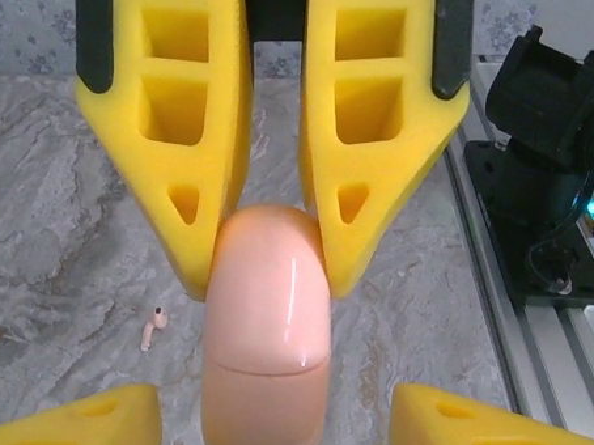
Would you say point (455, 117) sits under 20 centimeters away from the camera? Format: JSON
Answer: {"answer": true}
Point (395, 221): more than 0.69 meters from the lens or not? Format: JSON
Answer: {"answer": false}
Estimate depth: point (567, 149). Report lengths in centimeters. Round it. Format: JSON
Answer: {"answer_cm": 35}
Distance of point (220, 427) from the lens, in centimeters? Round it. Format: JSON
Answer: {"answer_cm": 8}
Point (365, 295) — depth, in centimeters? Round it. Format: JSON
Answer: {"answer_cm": 39}
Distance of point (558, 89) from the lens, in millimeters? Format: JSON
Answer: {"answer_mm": 341}
